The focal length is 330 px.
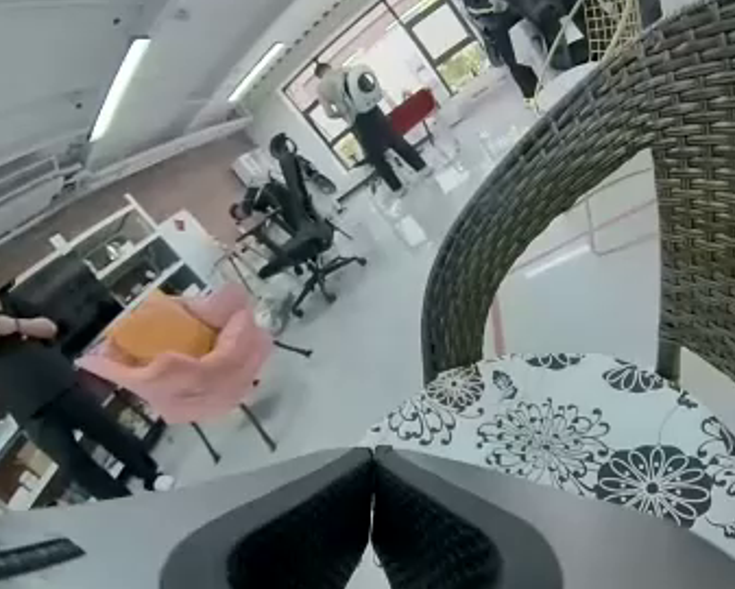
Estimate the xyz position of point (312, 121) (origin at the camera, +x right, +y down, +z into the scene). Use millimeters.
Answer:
(-906, -2835, 4975)

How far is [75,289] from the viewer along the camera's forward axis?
2183mm

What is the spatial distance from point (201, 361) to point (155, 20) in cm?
278.2

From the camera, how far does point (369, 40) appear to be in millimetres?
4275

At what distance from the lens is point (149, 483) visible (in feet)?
5.34

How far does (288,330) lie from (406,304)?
1108mm

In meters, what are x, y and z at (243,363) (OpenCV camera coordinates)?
(-0.534, 0.297, 1.362)

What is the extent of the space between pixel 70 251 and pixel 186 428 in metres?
1.79

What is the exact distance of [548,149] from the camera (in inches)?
9.85

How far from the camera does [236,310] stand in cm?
156.3

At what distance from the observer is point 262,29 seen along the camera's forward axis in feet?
11.03

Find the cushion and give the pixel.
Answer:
(594, 437)

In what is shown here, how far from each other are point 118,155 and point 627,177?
5.10m

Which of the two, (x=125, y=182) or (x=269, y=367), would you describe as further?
(x=125, y=182)

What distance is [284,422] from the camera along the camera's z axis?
1.43 meters

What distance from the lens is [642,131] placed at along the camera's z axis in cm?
17.2

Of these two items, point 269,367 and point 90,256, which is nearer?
point 269,367

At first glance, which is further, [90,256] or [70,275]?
[90,256]
